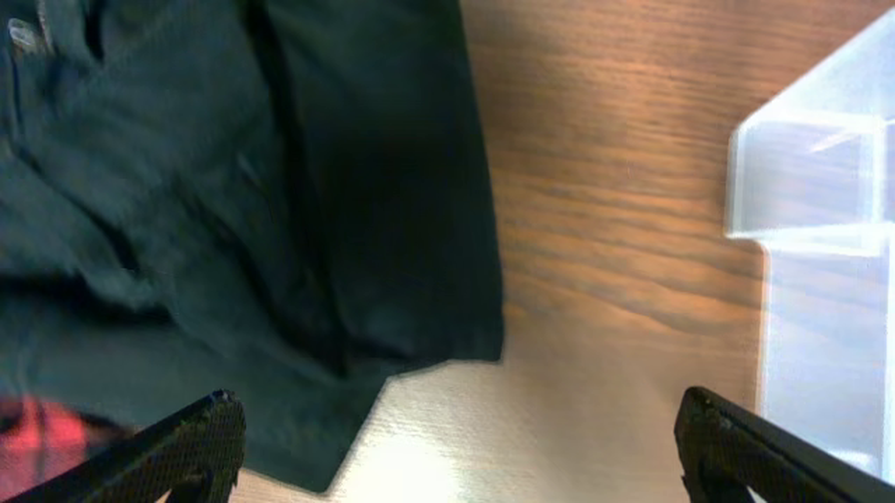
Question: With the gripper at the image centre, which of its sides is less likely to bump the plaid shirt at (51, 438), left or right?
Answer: Right

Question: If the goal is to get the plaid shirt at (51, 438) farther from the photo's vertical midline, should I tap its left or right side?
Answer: Right

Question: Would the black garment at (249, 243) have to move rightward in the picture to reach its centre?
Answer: Yes

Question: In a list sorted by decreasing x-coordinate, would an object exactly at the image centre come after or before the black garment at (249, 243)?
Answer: Before

